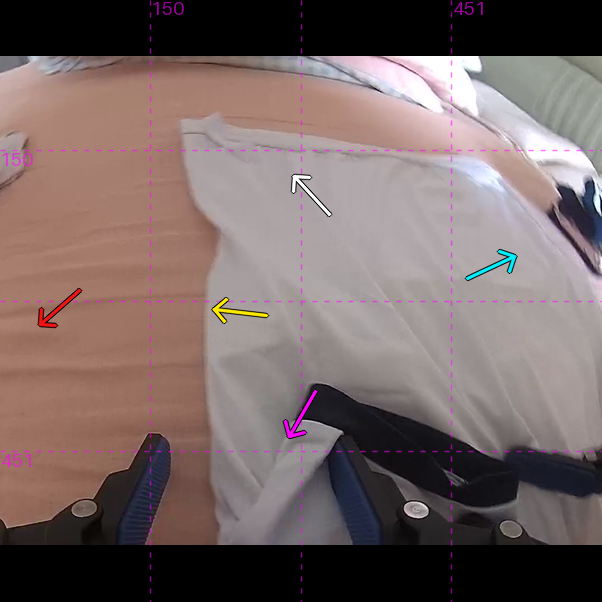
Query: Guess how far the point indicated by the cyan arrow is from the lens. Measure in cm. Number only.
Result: 27
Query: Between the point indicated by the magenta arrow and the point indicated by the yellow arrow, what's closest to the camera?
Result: point indicated by the magenta arrow
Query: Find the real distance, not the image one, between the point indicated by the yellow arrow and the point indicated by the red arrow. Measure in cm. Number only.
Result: 9
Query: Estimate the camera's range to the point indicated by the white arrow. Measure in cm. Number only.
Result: 26
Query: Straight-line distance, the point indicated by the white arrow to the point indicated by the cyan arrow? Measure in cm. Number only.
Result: 21
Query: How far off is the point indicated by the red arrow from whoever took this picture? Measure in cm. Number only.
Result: 13
